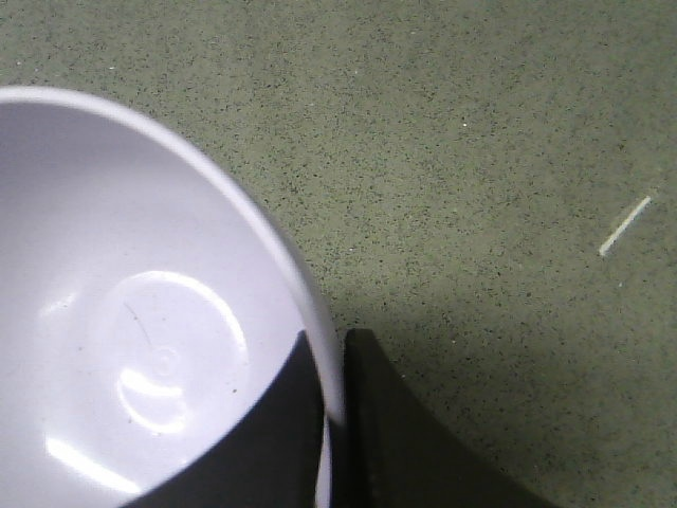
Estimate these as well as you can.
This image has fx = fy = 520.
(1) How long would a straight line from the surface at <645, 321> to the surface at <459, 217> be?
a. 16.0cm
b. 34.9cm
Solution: a. 16.0cm
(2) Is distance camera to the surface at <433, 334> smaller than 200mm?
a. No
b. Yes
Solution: a. No
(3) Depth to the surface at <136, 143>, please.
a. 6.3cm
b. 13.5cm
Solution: b. 13.5cm
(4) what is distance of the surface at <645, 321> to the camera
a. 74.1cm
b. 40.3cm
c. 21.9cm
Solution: b. 40.3cm
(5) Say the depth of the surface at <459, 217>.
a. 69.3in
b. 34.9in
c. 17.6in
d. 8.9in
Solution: c. 17.6in
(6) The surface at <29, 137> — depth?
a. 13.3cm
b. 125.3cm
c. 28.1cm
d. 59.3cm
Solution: a. 13.3cm
